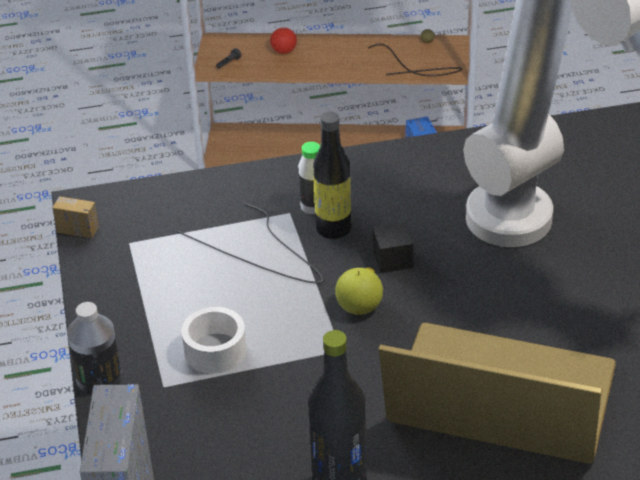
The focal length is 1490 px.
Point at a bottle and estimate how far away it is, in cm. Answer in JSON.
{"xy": [93, 349], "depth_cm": 217.4}
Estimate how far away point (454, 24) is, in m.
4.597
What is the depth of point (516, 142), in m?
2.339
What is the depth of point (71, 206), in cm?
248.4
